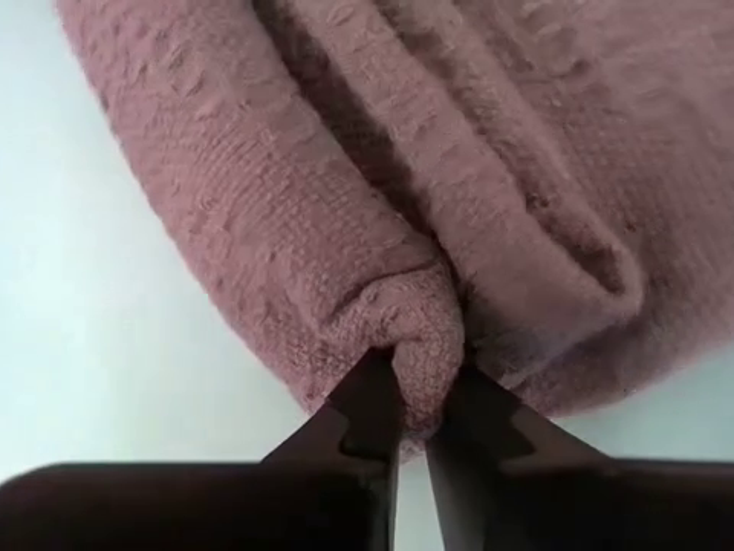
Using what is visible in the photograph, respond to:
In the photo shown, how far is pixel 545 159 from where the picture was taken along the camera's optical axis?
9.7 centimetres

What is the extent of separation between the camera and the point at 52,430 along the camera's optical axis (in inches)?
5.91

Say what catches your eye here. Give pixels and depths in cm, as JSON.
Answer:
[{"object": "fabric", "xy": [479, 169], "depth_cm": 9.6}]

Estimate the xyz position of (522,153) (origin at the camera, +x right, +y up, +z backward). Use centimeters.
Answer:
(3.1, 2.4, -9.8)

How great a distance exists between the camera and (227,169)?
0.325 ft

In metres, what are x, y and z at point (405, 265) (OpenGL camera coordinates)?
(0.007, 0.002, -0.095)

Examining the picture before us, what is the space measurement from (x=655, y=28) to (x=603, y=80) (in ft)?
0.040

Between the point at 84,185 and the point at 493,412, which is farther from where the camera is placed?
the point at 84,185

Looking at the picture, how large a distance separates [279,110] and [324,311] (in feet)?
0.136

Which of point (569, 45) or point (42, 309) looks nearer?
point (569, 45)

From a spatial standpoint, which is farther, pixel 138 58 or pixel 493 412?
pixel 138 58

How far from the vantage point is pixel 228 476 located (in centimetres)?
3.4

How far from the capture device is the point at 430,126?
0.098m

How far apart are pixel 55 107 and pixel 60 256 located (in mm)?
43

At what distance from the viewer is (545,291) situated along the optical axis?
94 mm

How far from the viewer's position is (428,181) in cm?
9.8

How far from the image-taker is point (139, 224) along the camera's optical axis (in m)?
0.135

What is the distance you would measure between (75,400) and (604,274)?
148 mm
